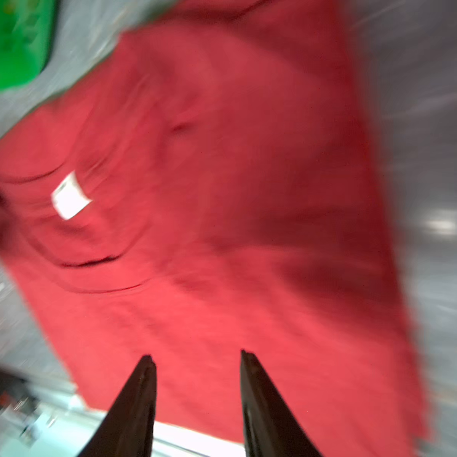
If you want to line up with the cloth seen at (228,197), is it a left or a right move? Right!
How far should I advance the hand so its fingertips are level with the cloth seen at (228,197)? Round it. 5 cm from the fingertips.
